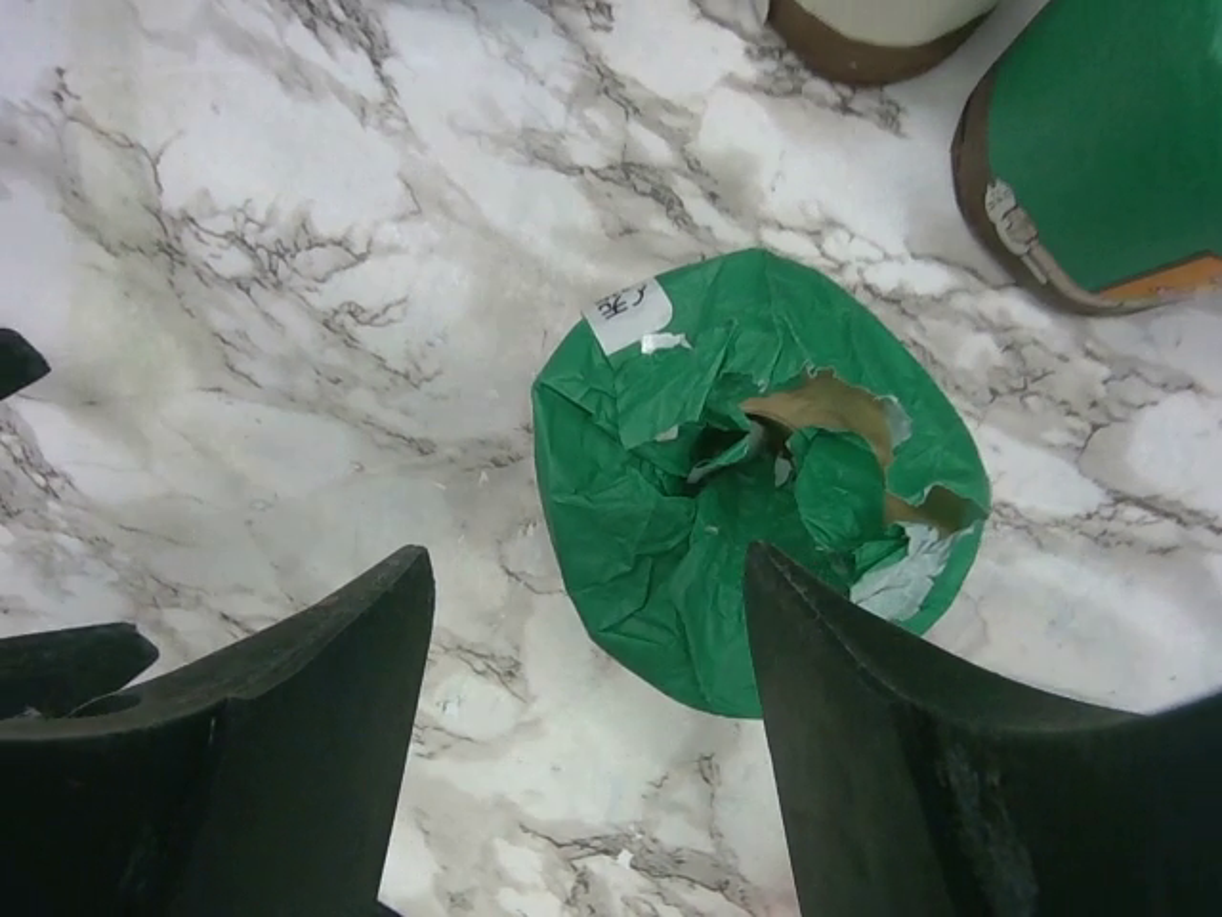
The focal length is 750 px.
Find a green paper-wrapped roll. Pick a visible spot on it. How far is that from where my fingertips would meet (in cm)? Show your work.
Where the fingertips would meet: pixel (585, 562), depth ≈ 14.9 cm
Green paper-wrapped roll: pixel (755, 476), depth ≈ 18.6 cm
Forward = object depth − fingertip depth = 18.6 − 14.9 = 3.7 cm
Right of the fingertips ≈ 4.1 cm
Down from the fingertips ≈ -1.6 cm
Distance = √(forward² + right² + down²) = √(3.7² + 4.1² + (-1.6)²) = 5.7 cm
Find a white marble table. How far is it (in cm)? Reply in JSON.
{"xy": [230, 247], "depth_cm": 30.2}
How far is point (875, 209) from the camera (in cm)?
29.2
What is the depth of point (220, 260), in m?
0.302
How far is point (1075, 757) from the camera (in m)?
0.044
